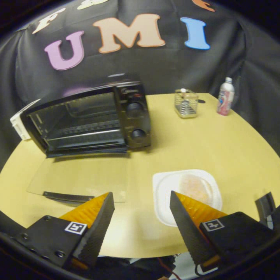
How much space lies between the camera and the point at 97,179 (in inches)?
11.19

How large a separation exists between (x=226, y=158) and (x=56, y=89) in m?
0.969

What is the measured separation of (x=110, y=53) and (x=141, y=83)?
53.3 centimetres

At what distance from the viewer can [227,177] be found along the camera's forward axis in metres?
0.251

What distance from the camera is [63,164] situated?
1.051 feet

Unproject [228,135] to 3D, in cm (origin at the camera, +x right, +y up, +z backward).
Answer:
(31.1, 2.2, -37.2)

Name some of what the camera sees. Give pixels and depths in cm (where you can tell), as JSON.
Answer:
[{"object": "white square plastic plate", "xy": [163, 186], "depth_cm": 25.7}, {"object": "black toaster oven", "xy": [94, 116]}, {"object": "pale yellow table", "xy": [234, 147], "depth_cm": 32.3}]

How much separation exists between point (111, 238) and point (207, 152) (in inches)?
13.63

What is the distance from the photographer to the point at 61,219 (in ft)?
0.208

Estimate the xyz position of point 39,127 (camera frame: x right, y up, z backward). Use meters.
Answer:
(-0.286, 0.044, -0.278)

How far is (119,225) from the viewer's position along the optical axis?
195mm

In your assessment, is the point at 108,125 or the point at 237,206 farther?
the point at 108,125

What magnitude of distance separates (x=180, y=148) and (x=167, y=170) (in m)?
0.094

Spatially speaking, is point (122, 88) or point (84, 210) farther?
point (122, 88)

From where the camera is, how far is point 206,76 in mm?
615

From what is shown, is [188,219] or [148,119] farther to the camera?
[148,119]

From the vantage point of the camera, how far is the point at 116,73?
61.5 centimetres

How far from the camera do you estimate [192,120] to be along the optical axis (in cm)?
46.9
